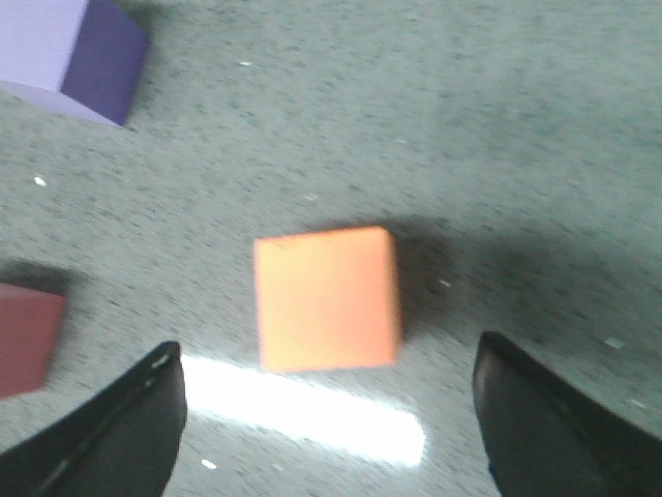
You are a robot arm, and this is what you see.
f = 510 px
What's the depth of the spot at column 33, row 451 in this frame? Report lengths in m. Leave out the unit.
0.072
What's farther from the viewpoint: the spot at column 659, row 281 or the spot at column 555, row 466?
spot at column 659, row 281
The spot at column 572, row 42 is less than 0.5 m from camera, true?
Yes.
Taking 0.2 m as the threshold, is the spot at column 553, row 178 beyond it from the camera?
Yes.
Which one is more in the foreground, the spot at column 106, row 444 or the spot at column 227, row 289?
spot at column 106, row 444
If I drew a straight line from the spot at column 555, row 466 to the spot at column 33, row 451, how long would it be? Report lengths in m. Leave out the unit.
0.077
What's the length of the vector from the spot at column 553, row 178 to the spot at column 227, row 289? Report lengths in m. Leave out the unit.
0.191
